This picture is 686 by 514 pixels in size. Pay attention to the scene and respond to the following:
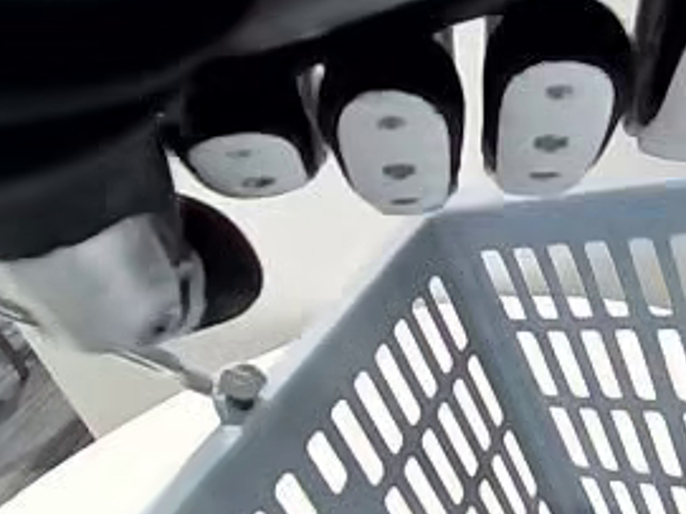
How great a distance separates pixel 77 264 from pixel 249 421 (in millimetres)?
119

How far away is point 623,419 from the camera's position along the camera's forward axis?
0.310 metres

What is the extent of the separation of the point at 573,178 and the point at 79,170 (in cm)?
6.1

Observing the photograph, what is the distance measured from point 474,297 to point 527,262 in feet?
0.090

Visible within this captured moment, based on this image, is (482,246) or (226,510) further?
(482,246)

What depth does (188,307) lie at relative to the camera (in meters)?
0.125

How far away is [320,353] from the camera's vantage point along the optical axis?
0.231m

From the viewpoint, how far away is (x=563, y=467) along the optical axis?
0.317 metres

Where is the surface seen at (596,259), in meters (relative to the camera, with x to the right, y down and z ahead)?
(0.084, 0.001, 0.247)

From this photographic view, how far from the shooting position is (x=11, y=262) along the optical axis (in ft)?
0.301

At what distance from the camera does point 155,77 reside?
0.241ft

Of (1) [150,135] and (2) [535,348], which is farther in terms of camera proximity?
(2) [535,348]

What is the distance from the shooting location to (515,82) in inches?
3.14

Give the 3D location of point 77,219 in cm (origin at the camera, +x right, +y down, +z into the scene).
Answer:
(-2.9, -0.4, 8.6)

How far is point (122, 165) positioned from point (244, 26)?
0.020 m

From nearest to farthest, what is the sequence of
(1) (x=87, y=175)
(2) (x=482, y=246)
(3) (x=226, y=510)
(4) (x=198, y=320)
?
1. (1) (x=87, y=175)
2. (4) (x=198, y=320)
3. (3) (x=226, y=510)
4. (2) (x=482, y=246)

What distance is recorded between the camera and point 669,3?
0.077 metres

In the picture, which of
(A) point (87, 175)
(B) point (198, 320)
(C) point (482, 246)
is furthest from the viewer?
(C) point (482, 246)

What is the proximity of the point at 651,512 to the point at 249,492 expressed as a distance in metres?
0.197

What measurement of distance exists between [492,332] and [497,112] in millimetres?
208

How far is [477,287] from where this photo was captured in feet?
0.915

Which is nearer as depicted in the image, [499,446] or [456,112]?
[456,112]

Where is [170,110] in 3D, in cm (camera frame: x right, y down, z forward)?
(-1.9, -1.6, 8.5)
